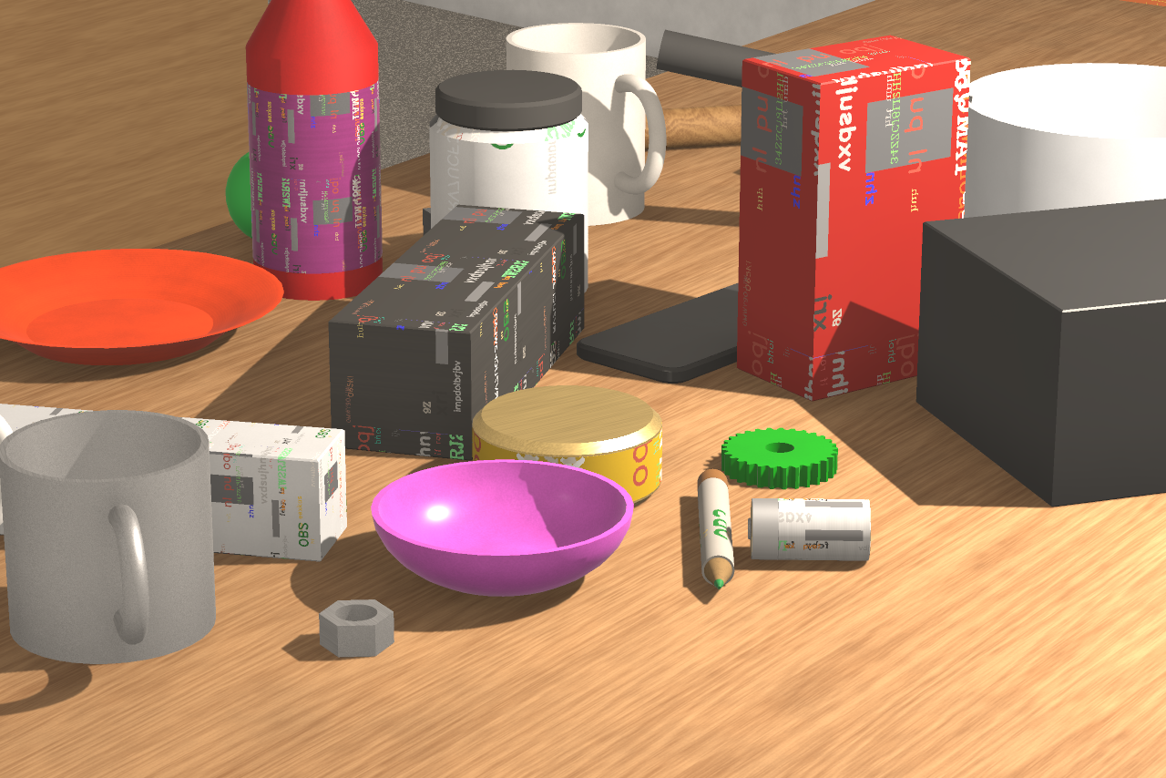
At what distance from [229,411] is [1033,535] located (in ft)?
1.31

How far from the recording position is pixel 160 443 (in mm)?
1283

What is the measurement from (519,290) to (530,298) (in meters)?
0.02

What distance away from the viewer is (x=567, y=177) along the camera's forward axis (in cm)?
163.2

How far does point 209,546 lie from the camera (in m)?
1.25

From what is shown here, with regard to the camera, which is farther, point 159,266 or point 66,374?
point 159,266

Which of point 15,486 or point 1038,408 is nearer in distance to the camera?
point 15,486

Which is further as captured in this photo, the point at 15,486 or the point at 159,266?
the point at 159,266

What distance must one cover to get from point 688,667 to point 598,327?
0.43 metres

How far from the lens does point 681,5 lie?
221.17 inches

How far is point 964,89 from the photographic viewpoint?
1525mm

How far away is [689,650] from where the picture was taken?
1246 millimetres

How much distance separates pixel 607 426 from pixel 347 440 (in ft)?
0.46

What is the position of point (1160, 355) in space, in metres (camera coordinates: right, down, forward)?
(0.255, -0.015, 1.385)

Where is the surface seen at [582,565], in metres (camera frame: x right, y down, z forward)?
(0.000, 0.072, 1.277)

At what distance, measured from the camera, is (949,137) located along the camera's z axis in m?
1.53

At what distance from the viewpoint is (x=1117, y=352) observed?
1.38m

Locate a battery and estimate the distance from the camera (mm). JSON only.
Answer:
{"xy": [810, 529], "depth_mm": 1320}
